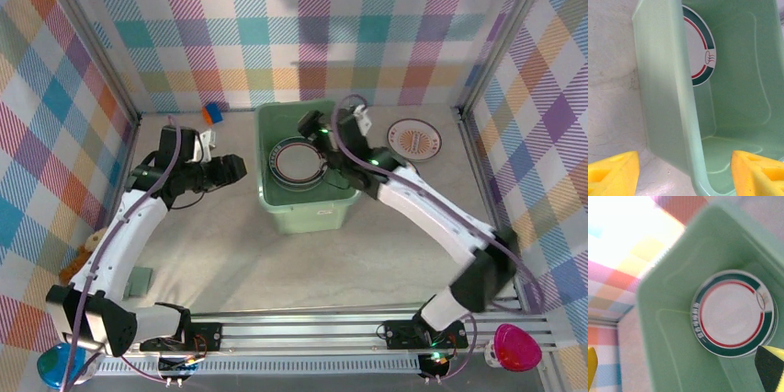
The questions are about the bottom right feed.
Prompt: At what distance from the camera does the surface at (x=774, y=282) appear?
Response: 346 mm

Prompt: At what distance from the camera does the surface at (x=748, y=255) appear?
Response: 349 mm

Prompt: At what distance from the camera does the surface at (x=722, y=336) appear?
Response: 359 mm

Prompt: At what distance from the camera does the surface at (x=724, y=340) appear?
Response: 348 mm

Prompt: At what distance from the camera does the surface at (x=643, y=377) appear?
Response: 548 mm

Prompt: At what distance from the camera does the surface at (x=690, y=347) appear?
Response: 349 mm

